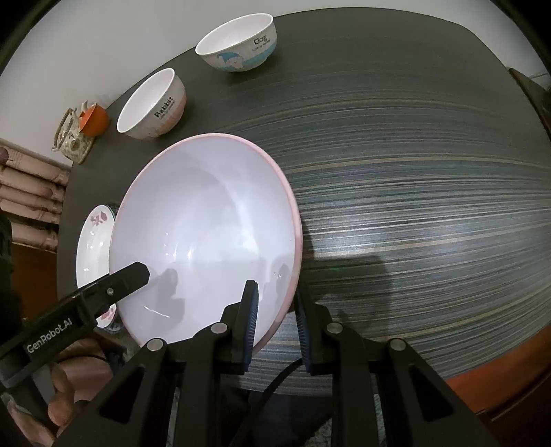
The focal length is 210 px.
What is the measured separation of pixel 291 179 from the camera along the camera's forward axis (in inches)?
7.19

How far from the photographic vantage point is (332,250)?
162 millimetres

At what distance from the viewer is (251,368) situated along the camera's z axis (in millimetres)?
162

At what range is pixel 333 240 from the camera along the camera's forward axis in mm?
163

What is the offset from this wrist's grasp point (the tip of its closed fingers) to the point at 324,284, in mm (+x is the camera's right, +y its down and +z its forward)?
(37, 4, 31)

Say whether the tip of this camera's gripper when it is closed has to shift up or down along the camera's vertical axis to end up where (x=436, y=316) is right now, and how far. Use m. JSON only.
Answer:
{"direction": "down", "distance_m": 0.032}

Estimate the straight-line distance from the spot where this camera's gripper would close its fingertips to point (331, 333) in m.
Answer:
0.061

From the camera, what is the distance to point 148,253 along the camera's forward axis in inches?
6.44

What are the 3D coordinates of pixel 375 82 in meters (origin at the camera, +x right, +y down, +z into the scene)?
(0.113, -0.170, 0.173)

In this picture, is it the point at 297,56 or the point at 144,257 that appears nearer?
the point at 144,257

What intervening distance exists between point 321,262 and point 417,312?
0.093 m

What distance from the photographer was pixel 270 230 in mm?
148

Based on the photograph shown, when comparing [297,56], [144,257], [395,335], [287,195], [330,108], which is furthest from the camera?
[297,56]

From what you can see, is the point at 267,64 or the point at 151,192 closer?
the point at 151,192

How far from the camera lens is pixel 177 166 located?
0.470ft

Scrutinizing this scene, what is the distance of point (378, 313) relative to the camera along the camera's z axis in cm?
14.4

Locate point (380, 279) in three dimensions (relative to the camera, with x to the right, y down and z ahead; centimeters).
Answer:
(8.2, 3.6, 14.8)

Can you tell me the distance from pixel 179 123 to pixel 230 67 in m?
0.105

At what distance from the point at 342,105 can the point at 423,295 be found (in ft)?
0.632

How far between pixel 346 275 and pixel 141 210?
0.178m

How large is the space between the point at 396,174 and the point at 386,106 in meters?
0.081

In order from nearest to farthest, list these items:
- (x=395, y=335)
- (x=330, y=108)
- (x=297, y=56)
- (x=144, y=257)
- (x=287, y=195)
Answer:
(x=287, y=195) < (x=395, y=335) < (x=144, y=257) < (x=330, y=108) < (x=297, y=56)

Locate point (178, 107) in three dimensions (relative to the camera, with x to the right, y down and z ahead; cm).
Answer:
(-12.6, -16.4, 21.9)

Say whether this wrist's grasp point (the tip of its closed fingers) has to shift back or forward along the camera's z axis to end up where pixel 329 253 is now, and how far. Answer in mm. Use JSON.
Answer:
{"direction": "forward", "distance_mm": 33}

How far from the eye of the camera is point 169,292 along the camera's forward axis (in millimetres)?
165

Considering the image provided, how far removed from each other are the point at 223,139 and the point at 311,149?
92 mm
